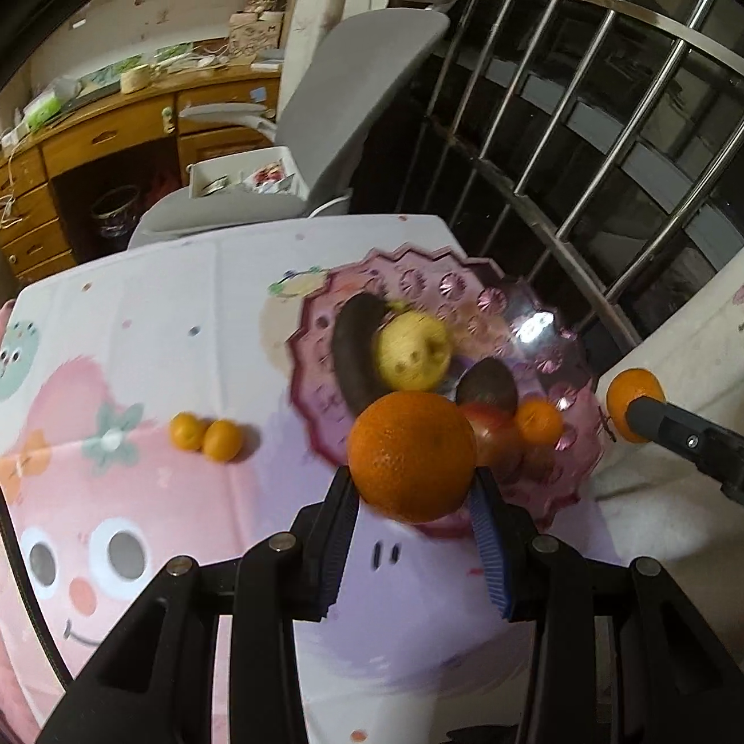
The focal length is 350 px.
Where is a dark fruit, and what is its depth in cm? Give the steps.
Location: (487, 390)
Edge pixels: (460, 378), (517, 389)
Size in pixels = sqrt((517 - 460)^2 + (389 - 378)^2) = 58 px
Actual size ≈ 5.1 cm
Distance from the camera = focal length * actual size / size in pixels = 350 * 5.1 / 58 = 30.8 cm
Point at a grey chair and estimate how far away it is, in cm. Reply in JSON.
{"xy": [319, 132], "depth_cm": 50.0}
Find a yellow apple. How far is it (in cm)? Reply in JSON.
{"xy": [410, 355], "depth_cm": 27.4}
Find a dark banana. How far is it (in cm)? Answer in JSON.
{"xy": [352, 349], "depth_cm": 26.2}
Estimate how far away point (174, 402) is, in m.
0.26
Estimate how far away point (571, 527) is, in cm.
30.1
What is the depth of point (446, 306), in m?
0.35
